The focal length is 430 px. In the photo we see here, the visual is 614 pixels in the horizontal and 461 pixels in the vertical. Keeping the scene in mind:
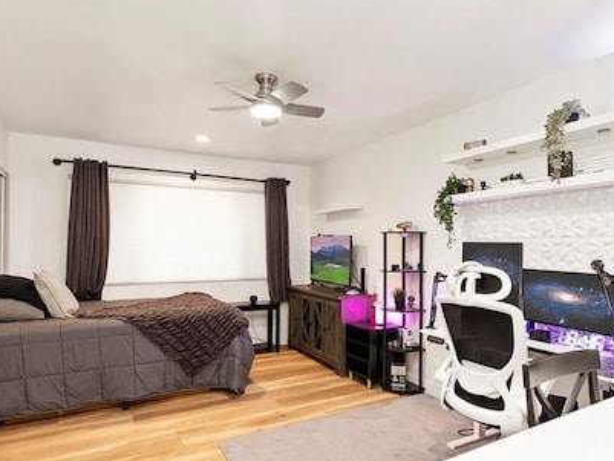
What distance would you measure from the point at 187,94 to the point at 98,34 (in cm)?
89

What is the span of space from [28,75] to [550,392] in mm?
3837

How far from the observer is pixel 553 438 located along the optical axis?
1.09 meters

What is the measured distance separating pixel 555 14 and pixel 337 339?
3339 mm

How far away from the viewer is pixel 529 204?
2.99m

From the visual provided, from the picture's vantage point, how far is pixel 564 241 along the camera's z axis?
2.73 meters

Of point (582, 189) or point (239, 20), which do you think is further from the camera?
point (582, 189)

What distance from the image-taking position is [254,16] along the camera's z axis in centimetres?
217

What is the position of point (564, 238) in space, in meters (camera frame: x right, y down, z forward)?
(1.73, 0.05, 2.73)

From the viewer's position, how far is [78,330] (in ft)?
10.9

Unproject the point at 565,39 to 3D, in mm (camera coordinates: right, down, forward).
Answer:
(1430, -1050, 2291)

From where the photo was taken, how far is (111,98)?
3477mm

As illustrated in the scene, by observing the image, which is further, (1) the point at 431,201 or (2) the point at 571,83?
(1) the point at 431,201

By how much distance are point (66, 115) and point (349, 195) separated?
2.92 meters

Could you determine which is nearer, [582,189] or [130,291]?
[582,189]

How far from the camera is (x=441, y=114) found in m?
3.66

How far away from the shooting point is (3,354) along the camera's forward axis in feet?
10.2

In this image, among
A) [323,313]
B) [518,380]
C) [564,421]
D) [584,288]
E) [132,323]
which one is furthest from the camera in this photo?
[323,313]

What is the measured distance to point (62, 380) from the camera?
10.7ft

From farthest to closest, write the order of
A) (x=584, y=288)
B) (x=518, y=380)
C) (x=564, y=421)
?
(x=584, y=288)
(x=518, y=380)
(x=564, y=421)

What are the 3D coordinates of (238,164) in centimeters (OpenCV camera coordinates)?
(-86, -83, 560)

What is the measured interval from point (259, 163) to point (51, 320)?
10.3ft

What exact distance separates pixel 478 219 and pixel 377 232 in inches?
53.5
